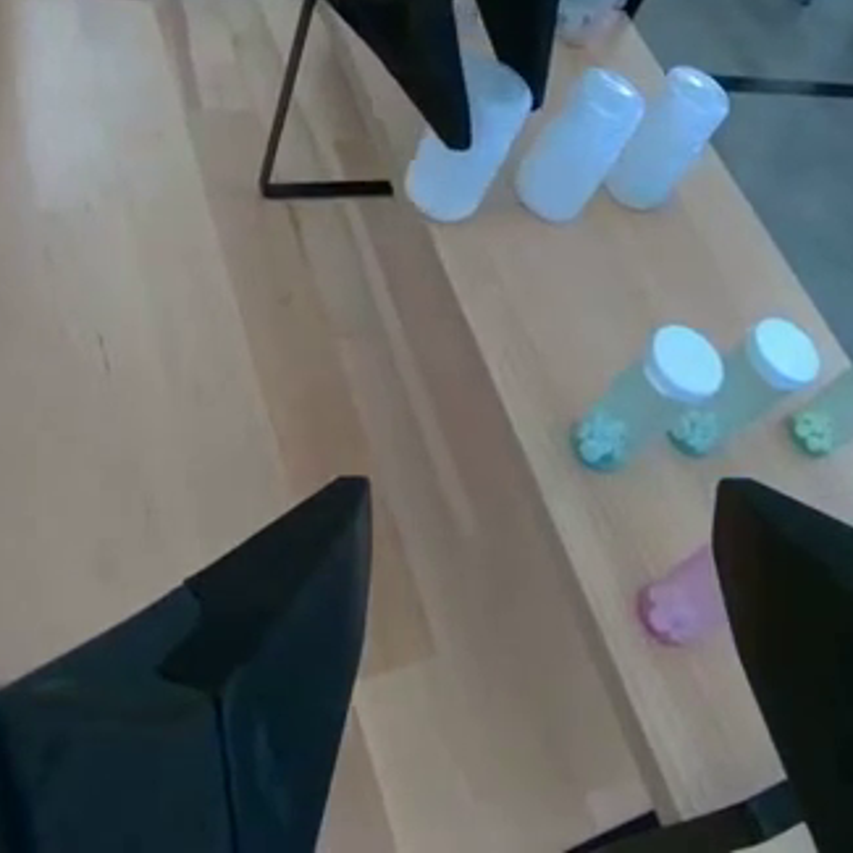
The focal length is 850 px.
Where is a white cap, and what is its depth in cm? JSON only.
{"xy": [780, 350], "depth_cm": 29.6}
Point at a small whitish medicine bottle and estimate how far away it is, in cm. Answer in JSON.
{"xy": [675, 376], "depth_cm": 27.0}
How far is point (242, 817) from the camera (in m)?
0.07
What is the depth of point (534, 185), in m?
0.37
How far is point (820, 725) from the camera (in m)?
0.08
